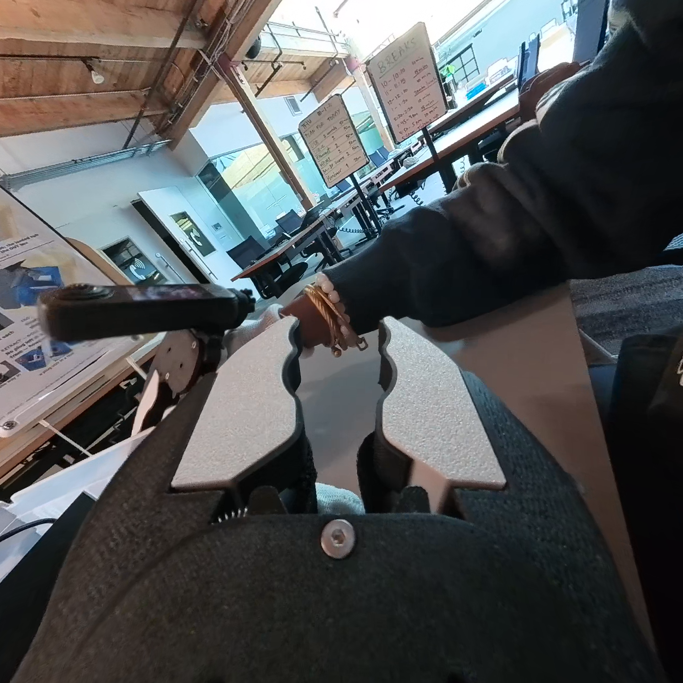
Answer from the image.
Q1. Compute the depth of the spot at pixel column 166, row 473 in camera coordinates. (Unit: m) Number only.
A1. 0.064

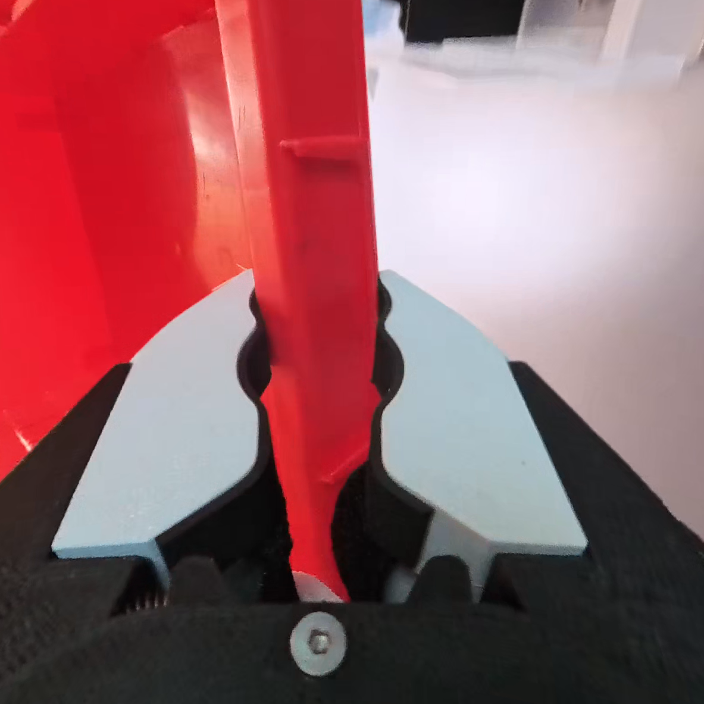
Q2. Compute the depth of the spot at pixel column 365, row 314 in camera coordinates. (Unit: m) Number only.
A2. 0.118

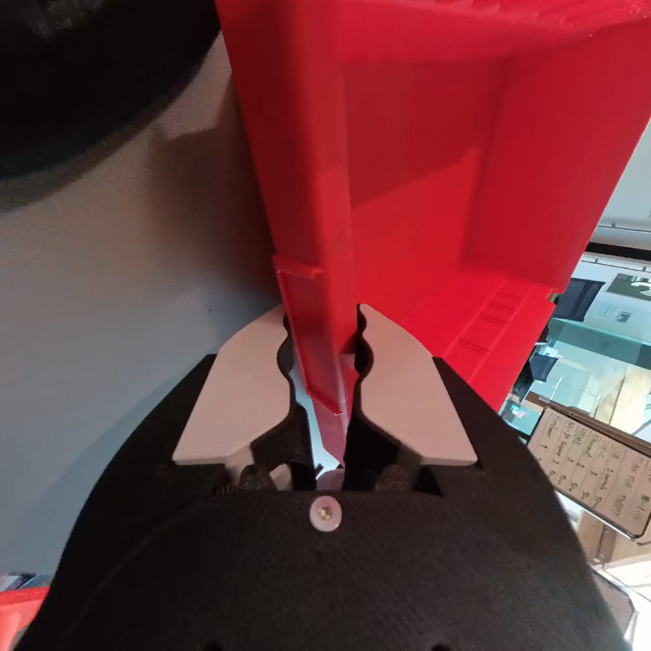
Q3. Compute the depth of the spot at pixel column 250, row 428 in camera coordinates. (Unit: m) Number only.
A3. 0.069

